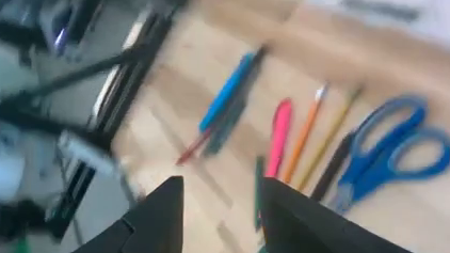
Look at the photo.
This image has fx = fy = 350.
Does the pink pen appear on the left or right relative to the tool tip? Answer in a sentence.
To line up with the pink pen, the gripper must shift right.
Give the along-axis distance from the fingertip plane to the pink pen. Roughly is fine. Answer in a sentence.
The axial distance from the jaws to the pink pen is 290 millimetres.
